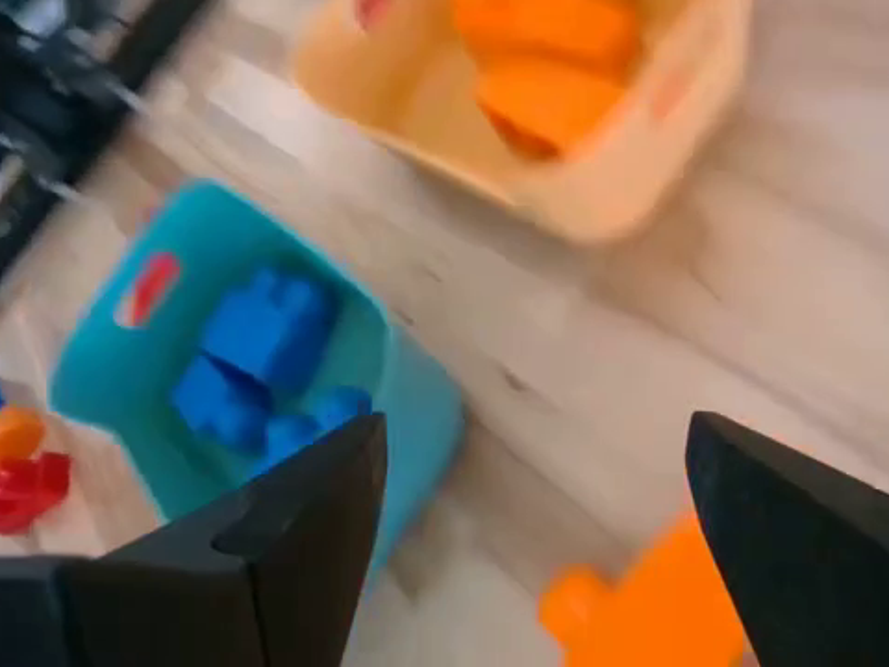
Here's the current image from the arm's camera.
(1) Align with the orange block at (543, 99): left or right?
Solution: right
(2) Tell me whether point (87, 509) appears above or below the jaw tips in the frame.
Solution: below
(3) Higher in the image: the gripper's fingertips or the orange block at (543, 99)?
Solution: the orange block at (543, 99)
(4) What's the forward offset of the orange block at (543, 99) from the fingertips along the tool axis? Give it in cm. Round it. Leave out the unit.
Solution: 20
